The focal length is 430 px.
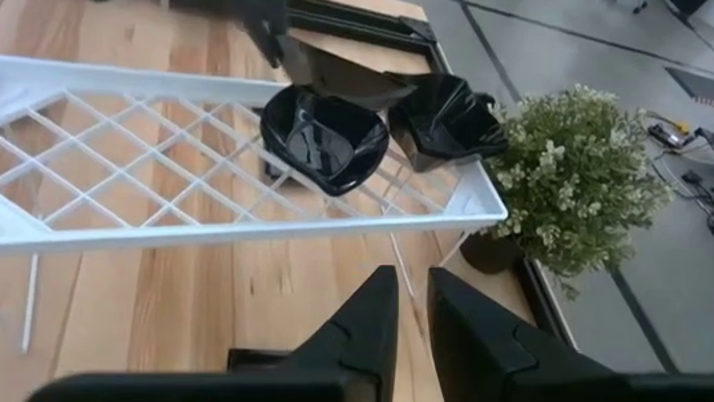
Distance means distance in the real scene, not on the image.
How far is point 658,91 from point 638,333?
7.995ft

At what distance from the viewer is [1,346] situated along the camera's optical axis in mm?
307

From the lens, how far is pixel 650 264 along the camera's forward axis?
6.629 feet

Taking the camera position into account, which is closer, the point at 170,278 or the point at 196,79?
the point at 196,79

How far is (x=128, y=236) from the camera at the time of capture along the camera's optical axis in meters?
0.227

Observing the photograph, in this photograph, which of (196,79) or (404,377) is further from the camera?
(404,377)

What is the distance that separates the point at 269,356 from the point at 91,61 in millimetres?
389

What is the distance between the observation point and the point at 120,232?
22.7cm

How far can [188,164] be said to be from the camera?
45.4 centimetres

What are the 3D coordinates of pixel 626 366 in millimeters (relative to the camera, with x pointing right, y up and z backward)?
(1045, -640, -1592)

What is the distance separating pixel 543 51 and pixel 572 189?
307.2 cm

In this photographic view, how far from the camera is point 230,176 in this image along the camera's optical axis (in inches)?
18.20

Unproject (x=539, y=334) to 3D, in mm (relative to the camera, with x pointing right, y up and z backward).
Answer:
(30, -22, -69)

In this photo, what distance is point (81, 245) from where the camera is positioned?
0.222 m

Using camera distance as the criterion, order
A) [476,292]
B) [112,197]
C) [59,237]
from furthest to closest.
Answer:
1. [112,197]
2. [59,237]
3. [476,292]

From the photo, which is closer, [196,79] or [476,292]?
[476,292]

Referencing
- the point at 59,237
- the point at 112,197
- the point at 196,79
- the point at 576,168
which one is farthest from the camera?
the point at 112,197

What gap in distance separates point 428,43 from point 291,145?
1.814ft

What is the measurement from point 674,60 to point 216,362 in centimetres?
494.0

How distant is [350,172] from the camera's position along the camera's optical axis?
28.3 cm

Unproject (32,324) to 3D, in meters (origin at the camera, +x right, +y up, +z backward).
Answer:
(-0.238, -0.090, -0.322)

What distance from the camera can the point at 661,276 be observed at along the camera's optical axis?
199.1 cm

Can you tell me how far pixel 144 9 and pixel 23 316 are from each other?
425 mm
